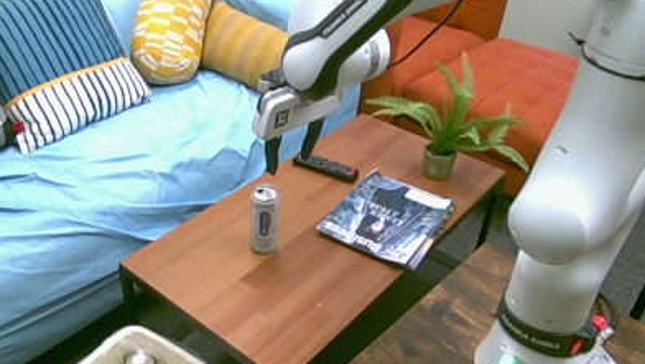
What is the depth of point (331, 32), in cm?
87.8
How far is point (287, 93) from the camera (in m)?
1.086
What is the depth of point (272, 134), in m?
1.101
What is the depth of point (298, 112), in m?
1.121
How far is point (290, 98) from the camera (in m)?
1.083
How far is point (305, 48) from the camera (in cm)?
91.3
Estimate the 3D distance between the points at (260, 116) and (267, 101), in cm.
2.8
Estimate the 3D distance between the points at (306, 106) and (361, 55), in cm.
19.4
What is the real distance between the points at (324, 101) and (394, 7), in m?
0.355
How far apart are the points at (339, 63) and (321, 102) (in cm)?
25.5
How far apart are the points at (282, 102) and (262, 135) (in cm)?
6.4
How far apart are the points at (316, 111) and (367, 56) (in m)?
0.211
